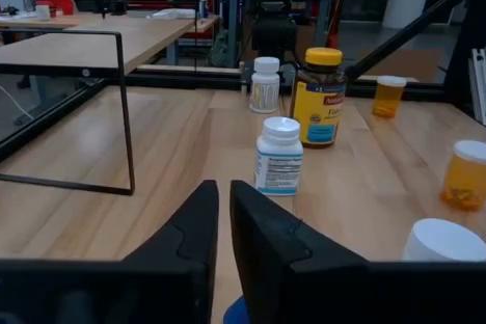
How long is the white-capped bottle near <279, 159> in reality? 90 mm
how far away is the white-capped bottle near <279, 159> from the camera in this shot 364 mm
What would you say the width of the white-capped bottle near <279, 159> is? 49 mm
